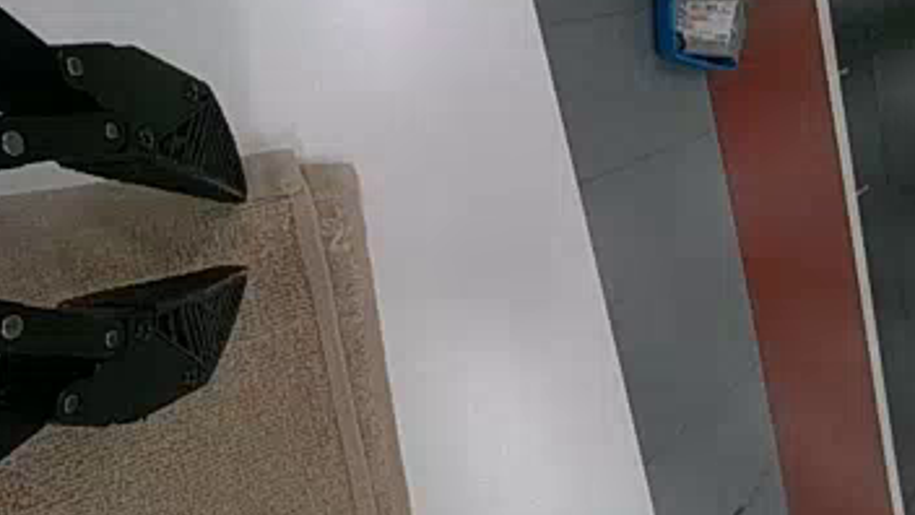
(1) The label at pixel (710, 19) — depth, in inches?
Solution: It's roughly 62.7 in from the lens.
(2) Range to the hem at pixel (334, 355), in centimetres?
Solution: That's 23.9 cm.
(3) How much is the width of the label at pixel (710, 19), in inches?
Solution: Looks like 6.2 in.
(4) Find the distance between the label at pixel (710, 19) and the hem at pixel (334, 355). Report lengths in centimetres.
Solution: My estimate is 171.8 cm.
